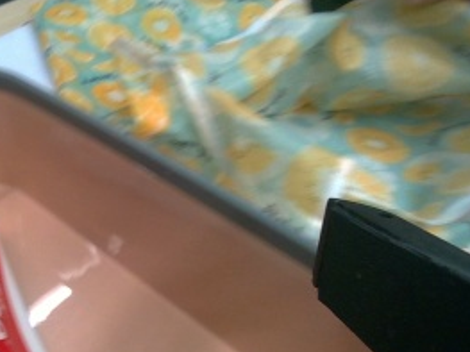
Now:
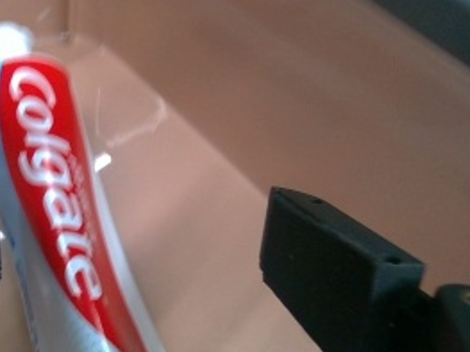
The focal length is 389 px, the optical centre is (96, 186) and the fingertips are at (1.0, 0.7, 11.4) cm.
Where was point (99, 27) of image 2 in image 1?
[11, 178]
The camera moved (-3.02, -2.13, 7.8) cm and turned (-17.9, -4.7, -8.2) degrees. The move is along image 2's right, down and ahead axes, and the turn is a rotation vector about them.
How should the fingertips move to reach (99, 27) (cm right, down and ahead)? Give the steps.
In image 1: (11, 178)
Lens distortion: small
Corrected for the turn = (11, 178) rotated by (17.9, 4.7, 8.2) degrees = (51, 42)
Parallax in x = 51 − 99 = -48 px
Pixels from centre = 51 − 96 = -45 px
Depth = (focal length × move right − pixels from centre × move ahead) / parallax = (389 × (-3.02) − (-45) × 7.8) / (-48) = (-1174.78 − (-351)) / (-48) = -823.78 / (-48) = 17.2 cm
Right of the camera = (x − centre x) × depth / focal length = (99 − 96) × 17.2 / 389 = 0.1 cm
Down from the camera = (y − centre y) × depth / focal length = (27 − 186) × 17.2 / 389 = -7.0 cm
From the fingertips = (right, down, depth) − fingertips = (0.1, -7.0, 17.2) − (1.0, 0.7, 11.4) = (-0.9, -7.7, 5.8) cm
Would closing now pinch that exact spot? no
